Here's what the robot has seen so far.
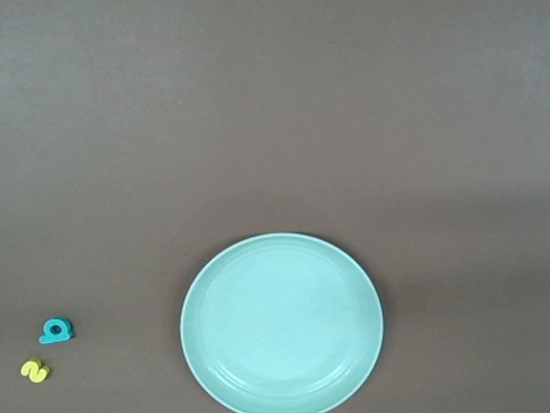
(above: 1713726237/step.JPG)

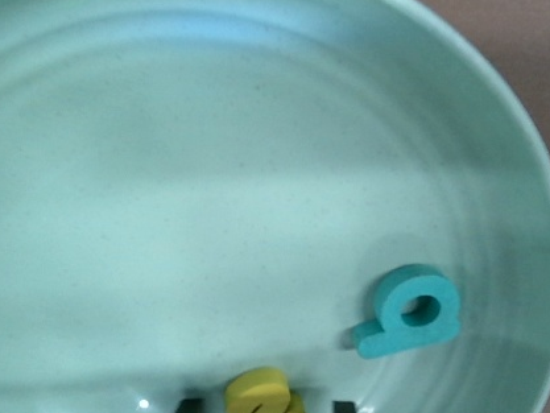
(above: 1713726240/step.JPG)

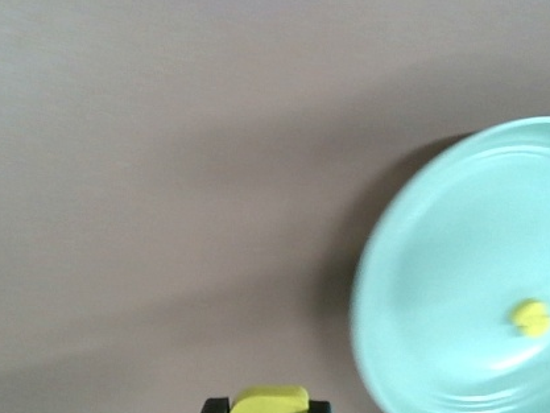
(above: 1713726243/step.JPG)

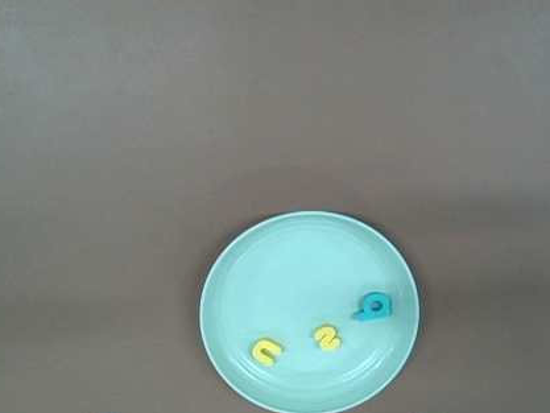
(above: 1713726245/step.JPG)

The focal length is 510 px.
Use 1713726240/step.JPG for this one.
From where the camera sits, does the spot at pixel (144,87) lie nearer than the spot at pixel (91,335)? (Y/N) Y
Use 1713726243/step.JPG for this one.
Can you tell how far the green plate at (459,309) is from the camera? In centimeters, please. 29.3
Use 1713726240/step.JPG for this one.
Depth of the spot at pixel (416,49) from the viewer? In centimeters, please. 10.8
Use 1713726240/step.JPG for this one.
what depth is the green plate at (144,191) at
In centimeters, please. 13.1
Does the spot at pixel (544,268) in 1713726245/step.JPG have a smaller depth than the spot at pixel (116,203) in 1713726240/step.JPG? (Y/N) N
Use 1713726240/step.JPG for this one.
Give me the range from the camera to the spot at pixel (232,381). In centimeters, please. 15.3
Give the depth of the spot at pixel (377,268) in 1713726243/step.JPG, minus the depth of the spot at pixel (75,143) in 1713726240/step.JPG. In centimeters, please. 14.5
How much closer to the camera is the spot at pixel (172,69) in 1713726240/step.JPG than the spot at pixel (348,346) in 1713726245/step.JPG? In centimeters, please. 35.8
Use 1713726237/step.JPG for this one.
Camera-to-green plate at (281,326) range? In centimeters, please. 51.3
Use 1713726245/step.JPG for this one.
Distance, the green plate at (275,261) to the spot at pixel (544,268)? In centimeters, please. 25.3
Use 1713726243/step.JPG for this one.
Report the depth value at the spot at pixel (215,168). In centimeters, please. 26.0
